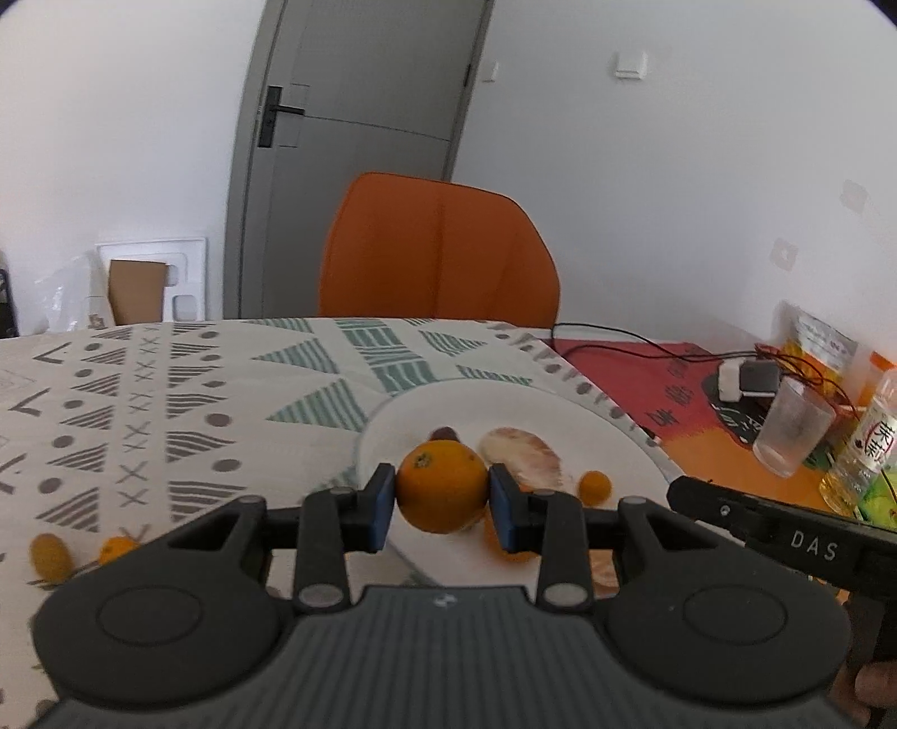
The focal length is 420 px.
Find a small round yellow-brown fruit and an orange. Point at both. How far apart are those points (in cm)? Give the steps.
Small round yellow-brown fruit: pixel (119, 543), depth ≈ 14.4 cm
Orange: pixel (440, 479), depth ≈ 12.9 cm
Offset in the image plane ≈ 16.4 cm
Depth offset = 14.4 − 12.9 = 1.5 cm
Total distance = √(offset in the image plane² + depth offset²) = √(16.4² + 1.5²) = 16.5 cm
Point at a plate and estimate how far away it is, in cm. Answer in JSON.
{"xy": [581, 436], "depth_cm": 30.5}
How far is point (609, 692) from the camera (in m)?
0.038
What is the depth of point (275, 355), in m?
0.354
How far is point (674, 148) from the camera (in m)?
0.755
